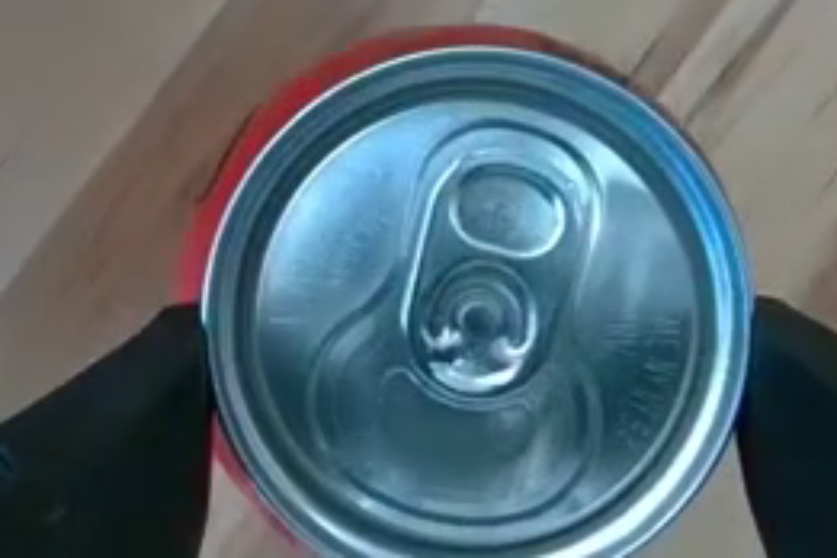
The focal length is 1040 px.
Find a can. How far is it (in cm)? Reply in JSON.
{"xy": [469, 274], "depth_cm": 9.9}
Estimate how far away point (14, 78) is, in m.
0.212
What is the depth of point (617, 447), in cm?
9.9
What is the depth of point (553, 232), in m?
0.099
